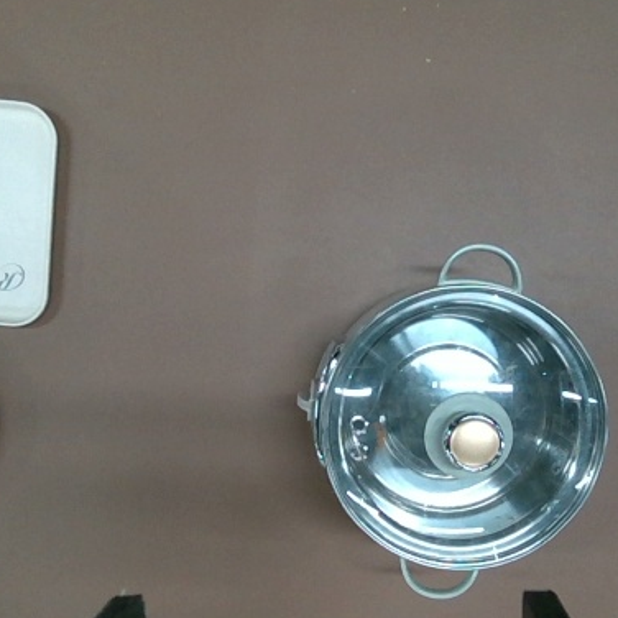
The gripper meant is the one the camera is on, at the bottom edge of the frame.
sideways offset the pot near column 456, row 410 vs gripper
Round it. 3 inches to the right
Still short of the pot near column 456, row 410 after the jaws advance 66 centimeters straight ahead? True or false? false
